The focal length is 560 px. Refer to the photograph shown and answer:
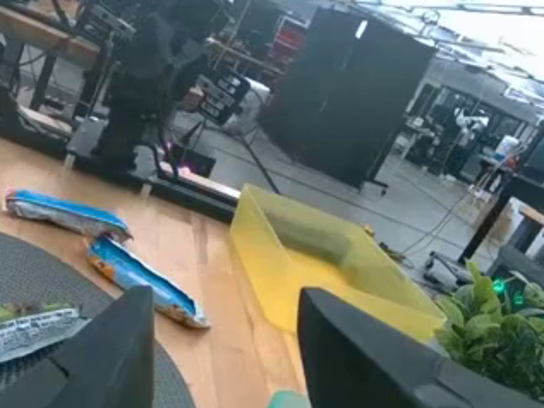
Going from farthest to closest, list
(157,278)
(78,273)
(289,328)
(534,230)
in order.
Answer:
(534,230) > (289,328) > (157,278) > (78,273)

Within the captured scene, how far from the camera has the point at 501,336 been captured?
0.438m

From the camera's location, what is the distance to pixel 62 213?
0.528 meters

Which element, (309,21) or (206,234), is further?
(309,21)

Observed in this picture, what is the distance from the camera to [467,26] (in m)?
5.132

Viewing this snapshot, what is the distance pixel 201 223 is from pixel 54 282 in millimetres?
307

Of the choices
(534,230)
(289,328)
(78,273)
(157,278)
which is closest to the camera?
(78,273)

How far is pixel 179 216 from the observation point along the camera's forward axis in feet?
2.335

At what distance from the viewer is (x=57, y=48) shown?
5.758 feet

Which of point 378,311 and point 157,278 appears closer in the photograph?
point 157,278

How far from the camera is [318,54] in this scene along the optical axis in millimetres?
5290

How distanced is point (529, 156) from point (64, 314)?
155.61 inches

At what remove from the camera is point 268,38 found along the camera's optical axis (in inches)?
207.66

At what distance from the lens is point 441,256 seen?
181.14 inches

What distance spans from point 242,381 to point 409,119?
16.814 feet

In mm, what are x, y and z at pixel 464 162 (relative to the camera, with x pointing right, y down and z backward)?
(1676, -369, -5306)

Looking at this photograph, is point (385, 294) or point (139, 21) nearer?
point (139, 21)

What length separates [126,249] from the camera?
517 mm

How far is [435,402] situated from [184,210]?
27.20 inches

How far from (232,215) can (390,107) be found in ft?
15.653

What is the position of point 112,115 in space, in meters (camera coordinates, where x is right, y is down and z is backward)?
(-0.207, -0.115, -0.702)

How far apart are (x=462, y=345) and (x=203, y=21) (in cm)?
38.8

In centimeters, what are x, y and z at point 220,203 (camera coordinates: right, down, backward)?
(-7.4, -0.1, -77.9)
